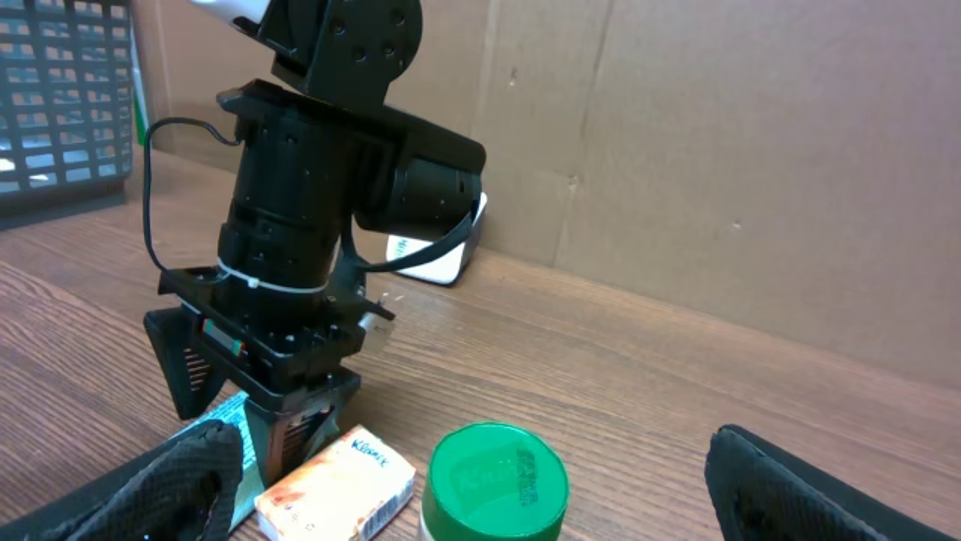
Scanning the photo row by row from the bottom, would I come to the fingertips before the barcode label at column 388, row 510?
no
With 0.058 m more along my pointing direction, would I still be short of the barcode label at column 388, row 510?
yes
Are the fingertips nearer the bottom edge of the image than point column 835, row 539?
no
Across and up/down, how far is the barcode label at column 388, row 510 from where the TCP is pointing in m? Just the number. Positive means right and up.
(-0.051, -0.169)
